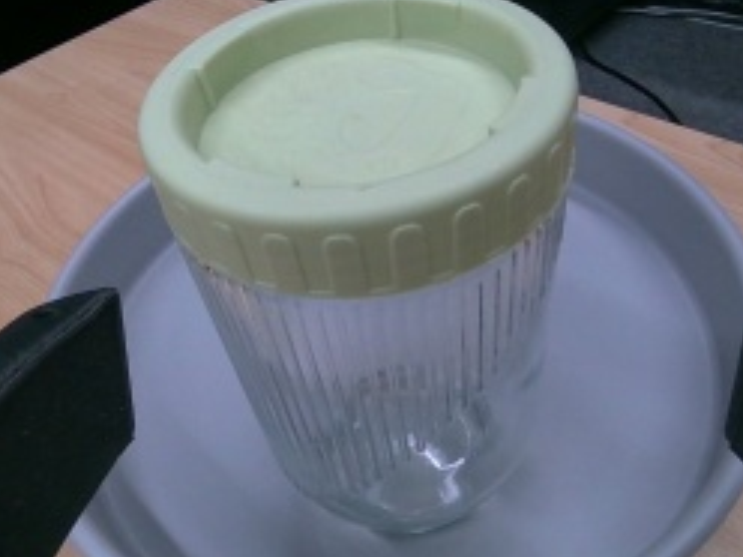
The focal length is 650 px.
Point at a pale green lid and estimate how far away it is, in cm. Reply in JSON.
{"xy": [355, 124], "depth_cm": 12.2}
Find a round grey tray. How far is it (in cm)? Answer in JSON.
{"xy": [202, 534], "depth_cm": 20.5}
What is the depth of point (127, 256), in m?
0.276
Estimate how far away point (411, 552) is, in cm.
19.5
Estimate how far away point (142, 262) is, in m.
0.284
